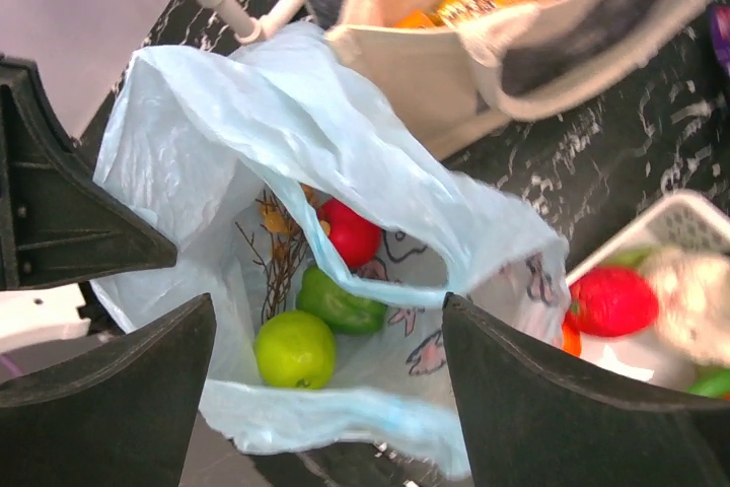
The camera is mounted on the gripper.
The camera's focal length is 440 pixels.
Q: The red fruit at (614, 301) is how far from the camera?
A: 359mm
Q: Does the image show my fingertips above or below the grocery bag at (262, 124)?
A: Below
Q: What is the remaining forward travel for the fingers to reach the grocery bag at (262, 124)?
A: 82mm
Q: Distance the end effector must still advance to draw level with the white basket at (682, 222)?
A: 181mm
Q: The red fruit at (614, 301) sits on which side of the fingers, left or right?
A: Right
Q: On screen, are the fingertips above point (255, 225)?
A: No
